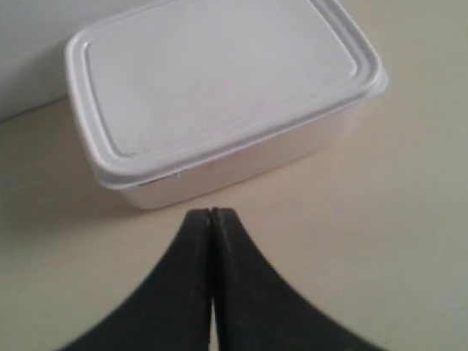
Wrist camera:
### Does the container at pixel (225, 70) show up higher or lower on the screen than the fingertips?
higher

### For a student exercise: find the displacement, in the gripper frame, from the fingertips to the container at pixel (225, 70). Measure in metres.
0.010 meters to the right, 0.015 meters up, 0.151 meters forward

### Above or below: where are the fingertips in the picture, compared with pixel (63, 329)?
above

